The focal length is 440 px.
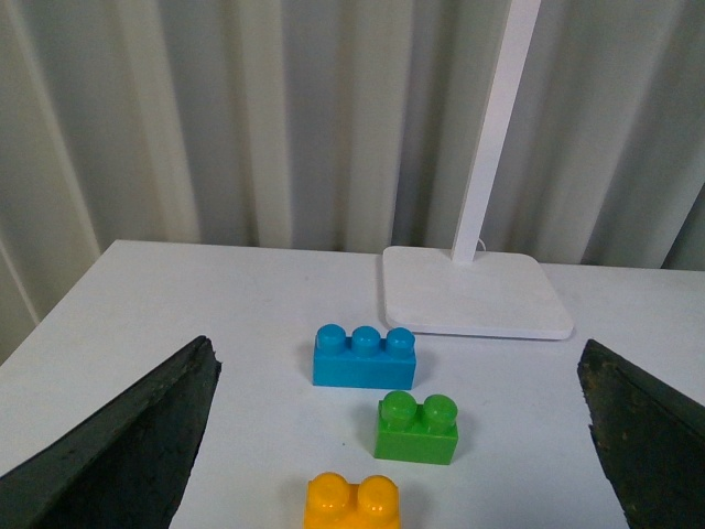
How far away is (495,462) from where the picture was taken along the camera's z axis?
0.370 metres

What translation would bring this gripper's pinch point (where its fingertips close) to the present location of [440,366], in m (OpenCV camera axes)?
(0.083, 0.082, 0.361)

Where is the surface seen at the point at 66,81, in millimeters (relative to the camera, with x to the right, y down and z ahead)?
(-371, -247, 567)

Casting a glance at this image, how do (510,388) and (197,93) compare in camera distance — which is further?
(197,93)

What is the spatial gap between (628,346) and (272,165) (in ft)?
1.663

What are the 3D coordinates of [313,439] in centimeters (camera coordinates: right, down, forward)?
(-3.3, 14.5, 37.9)

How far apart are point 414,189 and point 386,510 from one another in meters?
0.477

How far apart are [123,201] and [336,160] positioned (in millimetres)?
331

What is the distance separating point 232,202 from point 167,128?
0.138m

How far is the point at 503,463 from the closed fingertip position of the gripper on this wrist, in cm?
32.7

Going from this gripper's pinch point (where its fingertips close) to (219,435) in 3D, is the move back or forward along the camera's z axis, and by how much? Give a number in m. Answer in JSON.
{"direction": "forward", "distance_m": 0.275}

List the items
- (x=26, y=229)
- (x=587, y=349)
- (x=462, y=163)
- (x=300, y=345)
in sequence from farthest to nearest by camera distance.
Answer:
(x=26, y=229) → (x=462, y=163) → (x=300, y=345) → (x=587, y=349)

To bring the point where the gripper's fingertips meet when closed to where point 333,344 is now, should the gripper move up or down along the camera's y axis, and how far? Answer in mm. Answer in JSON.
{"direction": "down", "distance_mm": 48}

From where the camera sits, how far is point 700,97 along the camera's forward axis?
1.874ft

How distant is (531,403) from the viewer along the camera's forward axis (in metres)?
0.425

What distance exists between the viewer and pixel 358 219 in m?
0.660

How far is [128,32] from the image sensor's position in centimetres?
52.3

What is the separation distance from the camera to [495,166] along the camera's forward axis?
0.509 meters

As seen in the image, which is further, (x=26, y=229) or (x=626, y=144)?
(x=26, y=229)

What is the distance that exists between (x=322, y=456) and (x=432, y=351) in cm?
17.8

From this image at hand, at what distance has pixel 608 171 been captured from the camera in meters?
0.599

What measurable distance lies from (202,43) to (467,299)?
459 millimetres

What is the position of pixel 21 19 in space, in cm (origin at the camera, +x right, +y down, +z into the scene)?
(-39.0, -29.7, 51.7)

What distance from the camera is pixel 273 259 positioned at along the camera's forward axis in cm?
63.3

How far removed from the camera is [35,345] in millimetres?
457

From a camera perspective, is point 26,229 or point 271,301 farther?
point 26,229

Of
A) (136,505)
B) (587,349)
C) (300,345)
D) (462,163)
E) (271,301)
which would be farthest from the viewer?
(462,163)
